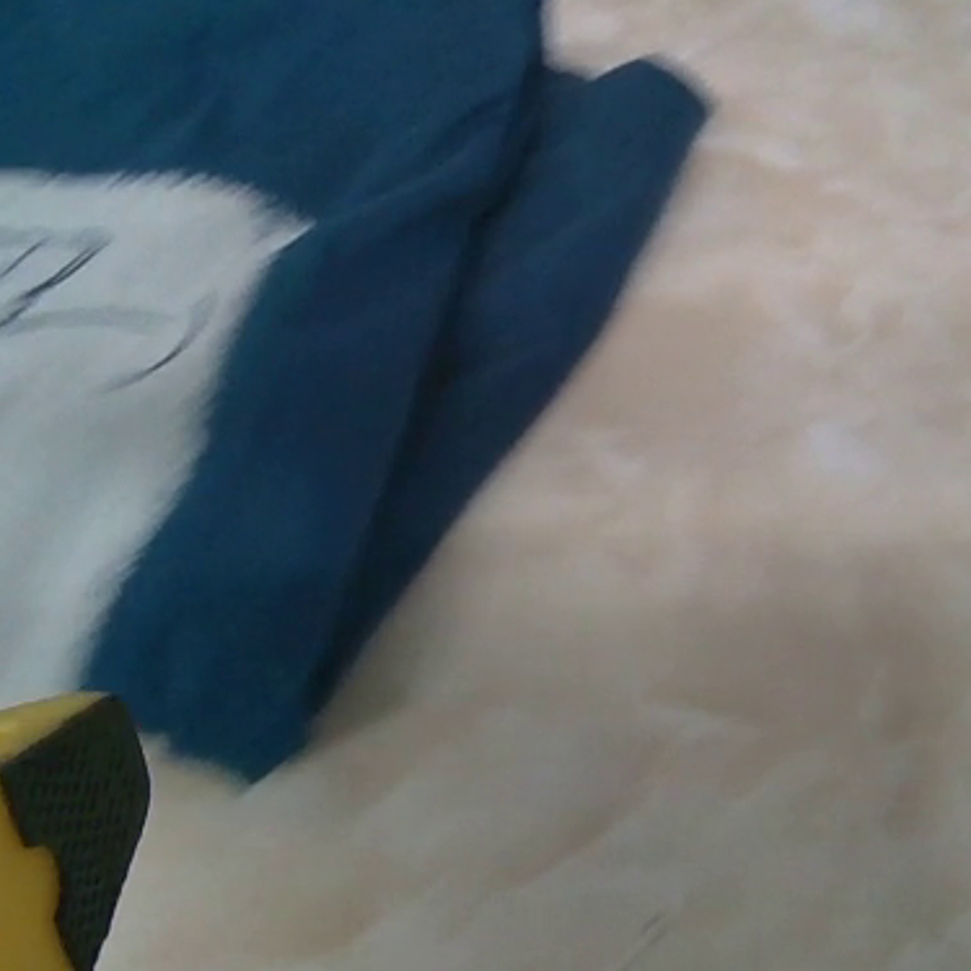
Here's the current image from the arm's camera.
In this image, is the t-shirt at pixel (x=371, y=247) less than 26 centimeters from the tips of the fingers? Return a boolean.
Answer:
True
